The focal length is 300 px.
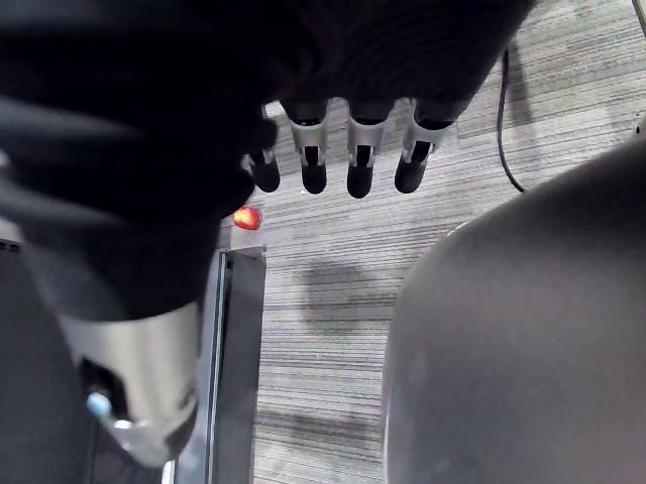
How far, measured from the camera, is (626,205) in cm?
8.0

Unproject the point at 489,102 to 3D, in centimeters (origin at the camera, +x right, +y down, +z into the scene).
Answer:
(31.5, -27.5, 55.4)

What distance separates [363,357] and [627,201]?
1.677 ft

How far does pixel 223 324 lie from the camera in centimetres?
53.4

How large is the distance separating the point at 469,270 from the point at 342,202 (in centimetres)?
53.0

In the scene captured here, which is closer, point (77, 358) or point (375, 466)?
point (77, 358)

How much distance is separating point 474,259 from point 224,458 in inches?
22.31

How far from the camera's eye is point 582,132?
48.6cm

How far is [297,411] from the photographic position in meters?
0.584

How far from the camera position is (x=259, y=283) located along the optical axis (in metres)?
0.664

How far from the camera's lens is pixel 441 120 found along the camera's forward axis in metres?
0.102

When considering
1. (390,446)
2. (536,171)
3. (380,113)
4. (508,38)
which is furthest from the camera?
(536,171)

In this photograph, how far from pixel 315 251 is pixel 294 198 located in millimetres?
137

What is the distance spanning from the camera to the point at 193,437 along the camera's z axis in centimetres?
49.8

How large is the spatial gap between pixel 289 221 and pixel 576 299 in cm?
61.1

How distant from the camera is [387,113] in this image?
0.107 metres

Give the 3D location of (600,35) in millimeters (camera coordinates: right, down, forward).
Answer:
(475, -364, 494)

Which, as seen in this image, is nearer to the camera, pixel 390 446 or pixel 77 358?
pixel 77 358

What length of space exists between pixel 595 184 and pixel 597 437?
0.069m

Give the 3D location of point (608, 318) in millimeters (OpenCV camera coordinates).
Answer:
(74, 16, 77)

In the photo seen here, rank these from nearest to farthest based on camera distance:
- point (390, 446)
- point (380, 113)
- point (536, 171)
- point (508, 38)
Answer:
point (508, 38) < point (380, 113) < point (390, 446) < point (536, 171)

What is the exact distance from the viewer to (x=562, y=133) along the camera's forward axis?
498 mm

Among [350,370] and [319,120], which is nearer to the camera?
[319,120]
